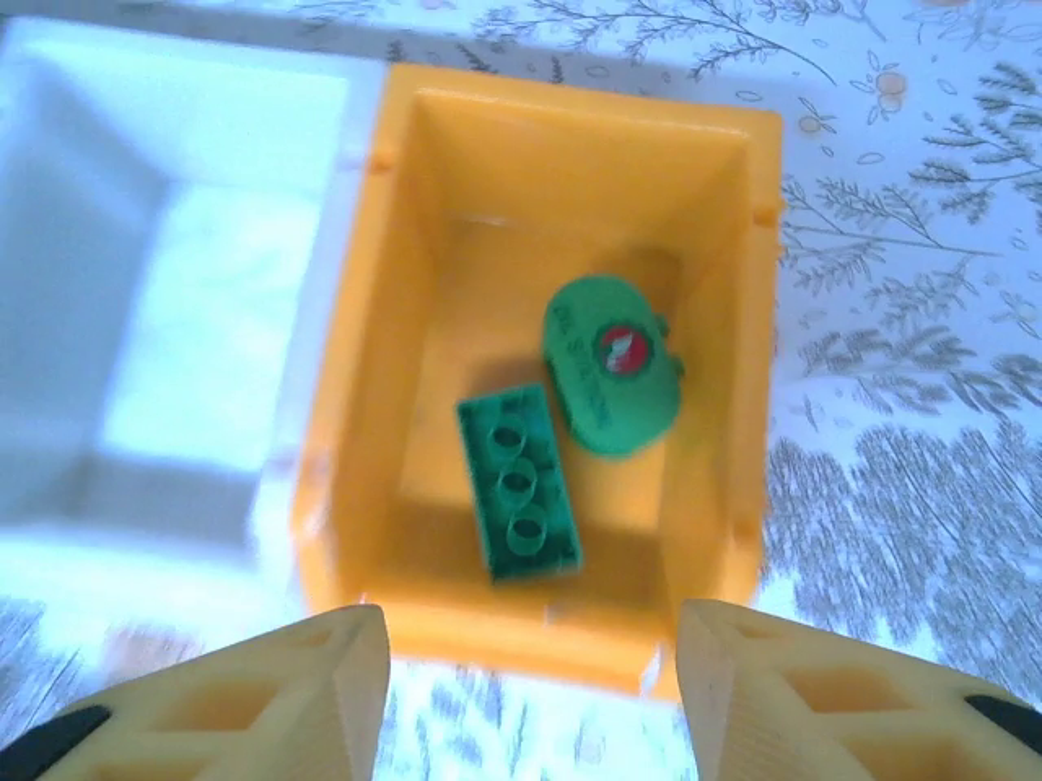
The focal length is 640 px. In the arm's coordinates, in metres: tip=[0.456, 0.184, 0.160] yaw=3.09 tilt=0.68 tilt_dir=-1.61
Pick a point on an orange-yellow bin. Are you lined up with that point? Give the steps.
Orange-yellow bin: pixel (538, 101)
Where the gripper would land if lowered vertically: (533, 584)
Offset right in the image ≈ 0.004 m
Offset up in the image ≈ 0.140 m
Image right, in the arm's axes = (cos(yaw), sin(yaw)) = (cos(3.09), sin(3.09)) = (-0.999, 0.052)
Image up, in the arm's axes = (-sin(yaw), cos(yaw)) = (-0.052, -0.999)
Move = offset right × image right + offset up × image up = 0.004 × (-0.999, 0.052) + 0.140 × (-0.052, -0.999) = (-0.011, -0.140) m
New position = tip + move = (0.456, 0.184) + (-0.011, -0.140) = (0.445, 0.044) m
Length of the move = √((-0.011)² + (-0.140)²) = 0.140 m
Lined up (within 0.02 m)? 0.140 ≥ 0.02, so no
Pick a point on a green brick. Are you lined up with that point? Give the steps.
Green brick: pixel (518, 485)
Where the gripper would land if lowered vertically: (533, 584)
Offset right in the image ≈ -0.005 m
Offset up in the image ≈ 0.033 m
Image right, in the arm's axes = (cos(yaw), sin(yaw)) = (cos(3.09), sin(3.09)) = (-0.999, 0.052)
Image up, in the arm's axes = (-sin(yaw), cos(yaw)) = (-0.052, -0.999)
Move = offset right × image right + offset up × image up = -0.005 × (-0.999, 0.052) + 0.033 × (-0.052, -0.999) = (0.003, -0.033) m
New position = tip + move = (0.456, 0.184) + (0.003, -0.033) = (0.459, 0.151) m
Length of the move = √(0.003² + (-0.033)²) = 0.033 m
Lined up (within 0.02 m)? 0.033 ≥ 0.02, so no
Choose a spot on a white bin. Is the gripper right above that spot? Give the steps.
White bin: pixel (214, 244)
Where the gripper would land if lowered vertically: (533, 584)
Offset right in the image ≈ -0.130 m
Offset up in the image ≈ 0.134 m
Image right, in the arm's axes = (cos(yaw), sin(yaw)) = (cos(3.09), sin(3.09)) = (-0.999, 0.052)
Image up, in the arm's axes = (-sin(yaw), cos(yaw)) = (-0.052, -0.999)
Move = offset right × image right + offset up × image up = -0.130 × (-0.999, 0.052) + 0.134 × (-0.052, -0.999) = (0.123, -0.141) m
New position = tip + move = (0.456, 0.184) + (0.123, -0.141) = (0.579, 0.043) m
Length of the move = √(0.123² + (-0.141)²) = 0.187 m
Lined up (within 0.02 m)? 0.187 ≥ 0.02, so no
